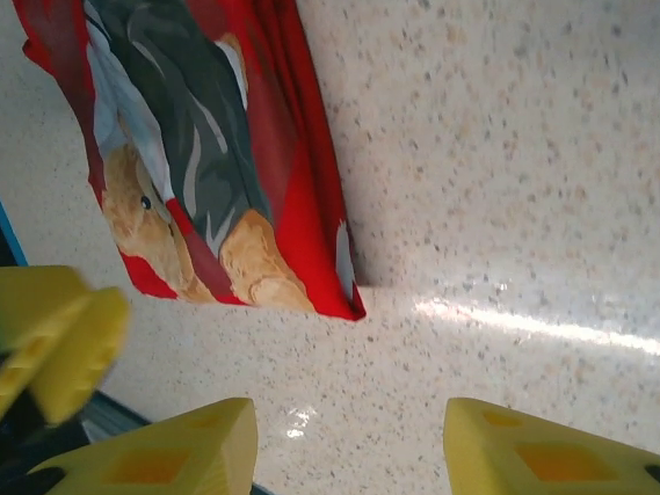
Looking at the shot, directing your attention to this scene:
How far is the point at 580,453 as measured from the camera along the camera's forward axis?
67 millimetres

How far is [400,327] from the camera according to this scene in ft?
0.748

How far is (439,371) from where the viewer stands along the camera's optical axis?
0.223m

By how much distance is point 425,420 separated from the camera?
242 mm

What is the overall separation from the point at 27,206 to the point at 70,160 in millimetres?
175

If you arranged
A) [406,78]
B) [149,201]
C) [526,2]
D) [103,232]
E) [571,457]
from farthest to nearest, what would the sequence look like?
[103,232]
[149,201]
[406,78]
[526,2]
[571,457]

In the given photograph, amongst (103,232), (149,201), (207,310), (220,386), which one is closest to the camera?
(149,201)

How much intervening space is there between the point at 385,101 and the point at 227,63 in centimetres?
7.0

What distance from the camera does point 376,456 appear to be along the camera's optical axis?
11.07 inches

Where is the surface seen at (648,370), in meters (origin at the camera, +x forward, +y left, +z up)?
(0.159, -0.115, -0.045)

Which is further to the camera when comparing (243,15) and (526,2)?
(243,15)

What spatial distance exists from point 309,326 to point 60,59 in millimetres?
236

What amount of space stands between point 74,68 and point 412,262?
24.7cm

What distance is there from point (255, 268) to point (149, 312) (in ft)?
0.783

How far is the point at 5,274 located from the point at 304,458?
25.0 centimetres

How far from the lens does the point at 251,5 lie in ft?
0.602

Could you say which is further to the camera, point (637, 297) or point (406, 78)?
point (406, 78)

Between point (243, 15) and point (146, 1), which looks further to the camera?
point (146, 1)

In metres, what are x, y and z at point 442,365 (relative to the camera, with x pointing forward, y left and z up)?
(0.220, -0.055, -0.058)

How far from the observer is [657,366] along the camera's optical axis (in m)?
0.157

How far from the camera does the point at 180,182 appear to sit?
0.766 ft

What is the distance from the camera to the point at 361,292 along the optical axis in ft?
0.776

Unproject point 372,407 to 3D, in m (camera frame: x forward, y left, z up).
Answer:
(0.266, -0.025, -0.094)
